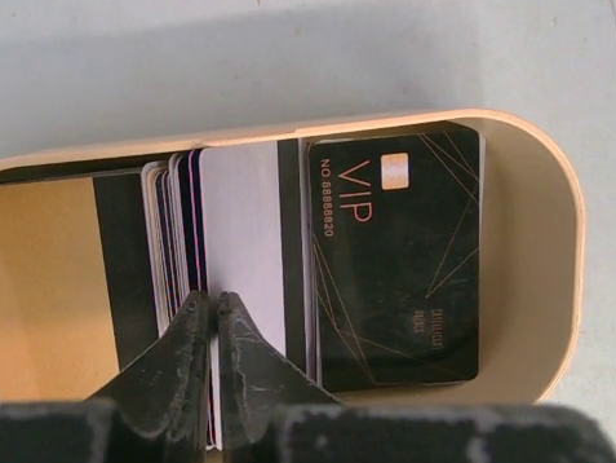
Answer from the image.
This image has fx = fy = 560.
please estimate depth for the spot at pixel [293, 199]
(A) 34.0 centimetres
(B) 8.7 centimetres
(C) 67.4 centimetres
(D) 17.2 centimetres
D
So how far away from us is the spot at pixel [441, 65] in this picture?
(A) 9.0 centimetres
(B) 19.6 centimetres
B
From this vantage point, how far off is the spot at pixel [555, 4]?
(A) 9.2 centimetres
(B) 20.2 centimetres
B
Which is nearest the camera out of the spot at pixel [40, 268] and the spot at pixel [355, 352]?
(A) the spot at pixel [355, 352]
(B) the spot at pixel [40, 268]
B
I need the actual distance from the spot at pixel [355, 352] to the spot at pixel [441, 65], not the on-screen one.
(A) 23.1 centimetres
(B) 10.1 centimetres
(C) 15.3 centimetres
B
